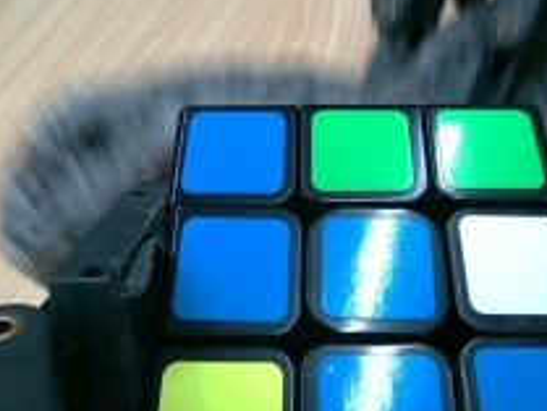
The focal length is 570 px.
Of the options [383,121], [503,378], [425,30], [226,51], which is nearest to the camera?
[503,378]

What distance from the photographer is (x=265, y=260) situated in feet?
0.27

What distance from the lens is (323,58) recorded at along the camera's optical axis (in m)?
0.34

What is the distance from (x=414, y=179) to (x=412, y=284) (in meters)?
0.02

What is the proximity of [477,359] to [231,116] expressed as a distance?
0.06 meters

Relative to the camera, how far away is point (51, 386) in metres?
0.06

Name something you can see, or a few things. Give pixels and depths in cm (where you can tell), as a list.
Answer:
- cloth (66,179)
- cube (372,302): 7.9 cm

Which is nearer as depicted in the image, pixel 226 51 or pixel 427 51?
pixel 427 51

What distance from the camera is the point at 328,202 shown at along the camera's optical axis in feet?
0.29

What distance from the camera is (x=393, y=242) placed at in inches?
3.29

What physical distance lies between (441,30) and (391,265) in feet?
0.31

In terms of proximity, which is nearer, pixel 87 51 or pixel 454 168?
pixel 454 168

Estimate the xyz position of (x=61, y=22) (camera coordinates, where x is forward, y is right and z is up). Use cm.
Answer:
(46.7, -16.5, 14.3)

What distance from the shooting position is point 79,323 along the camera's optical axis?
0.07 metres

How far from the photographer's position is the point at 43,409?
0.06 m

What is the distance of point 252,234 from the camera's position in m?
0.09

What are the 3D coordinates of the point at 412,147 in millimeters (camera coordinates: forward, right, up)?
(92, 23, 9)

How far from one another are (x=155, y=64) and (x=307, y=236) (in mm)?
330
